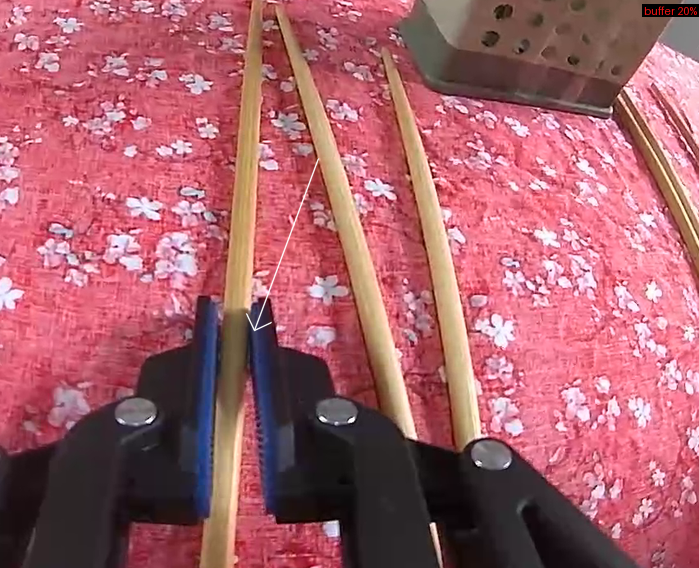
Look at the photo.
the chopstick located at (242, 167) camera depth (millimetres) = 152
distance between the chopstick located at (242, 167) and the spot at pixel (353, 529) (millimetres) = 119
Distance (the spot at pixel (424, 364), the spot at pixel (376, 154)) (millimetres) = 77
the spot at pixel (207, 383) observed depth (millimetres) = 90
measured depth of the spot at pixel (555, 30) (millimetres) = 191
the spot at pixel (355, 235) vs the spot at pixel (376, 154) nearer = spot at pixel (355, 235)
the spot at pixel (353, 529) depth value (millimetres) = 63
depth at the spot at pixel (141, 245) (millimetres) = 131
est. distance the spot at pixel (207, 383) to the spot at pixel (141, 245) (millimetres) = 59
